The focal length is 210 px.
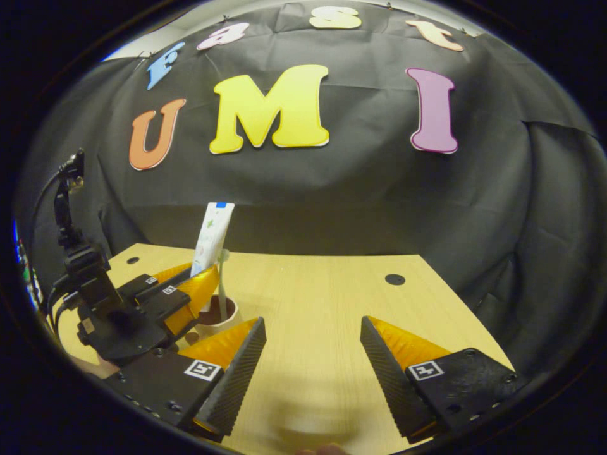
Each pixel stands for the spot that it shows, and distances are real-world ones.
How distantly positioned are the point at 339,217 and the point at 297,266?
0.628 feet

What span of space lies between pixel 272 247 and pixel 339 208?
24.0 centimetres

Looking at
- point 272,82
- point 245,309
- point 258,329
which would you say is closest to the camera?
point 258,329

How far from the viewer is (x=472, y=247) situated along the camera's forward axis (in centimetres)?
49.1

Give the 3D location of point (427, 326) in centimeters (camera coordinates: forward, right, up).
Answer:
(28.4, 23.1, -21.1)

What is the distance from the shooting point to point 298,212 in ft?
1.795

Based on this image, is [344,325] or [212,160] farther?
[212,160]

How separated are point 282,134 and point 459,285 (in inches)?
31.72

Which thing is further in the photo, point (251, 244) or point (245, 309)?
point (251, 244)

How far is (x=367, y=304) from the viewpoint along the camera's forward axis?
37.8 cm

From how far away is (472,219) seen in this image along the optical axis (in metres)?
0.460

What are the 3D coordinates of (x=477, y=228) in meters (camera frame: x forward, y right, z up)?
(0.465, 0.546, 0.002)

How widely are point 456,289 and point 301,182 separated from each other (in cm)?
68.8

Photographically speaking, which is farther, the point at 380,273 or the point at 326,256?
the point at 326,256

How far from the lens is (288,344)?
28.4 cm

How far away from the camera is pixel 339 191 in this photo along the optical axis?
0.506 metres

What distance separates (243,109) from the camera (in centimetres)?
45.8

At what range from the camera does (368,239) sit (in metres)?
0.567

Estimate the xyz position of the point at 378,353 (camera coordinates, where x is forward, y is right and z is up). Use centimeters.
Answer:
(9.3, 4.4, -8.7)

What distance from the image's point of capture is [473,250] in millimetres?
492

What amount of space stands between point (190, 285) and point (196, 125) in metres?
0.571

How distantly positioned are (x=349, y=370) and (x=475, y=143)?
0.694m

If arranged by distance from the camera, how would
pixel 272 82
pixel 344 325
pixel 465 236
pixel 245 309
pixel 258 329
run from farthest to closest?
pixel 465 236, pixel 272 82, pixel 245 309, pixel 344 325, pixel 258 329
